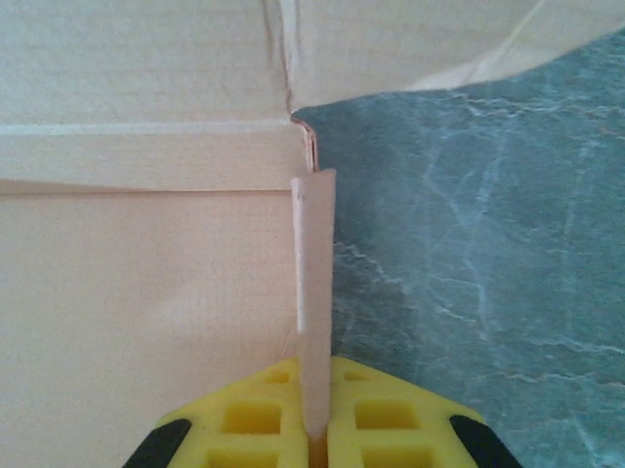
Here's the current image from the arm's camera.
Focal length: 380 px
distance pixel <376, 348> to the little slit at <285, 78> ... 7.7 cm
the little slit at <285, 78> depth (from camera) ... 10.1 cm
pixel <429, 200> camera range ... 10.2 cm
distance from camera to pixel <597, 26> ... 10.1 cm
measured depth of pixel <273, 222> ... 10.2 cm
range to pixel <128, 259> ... 10.4 cm
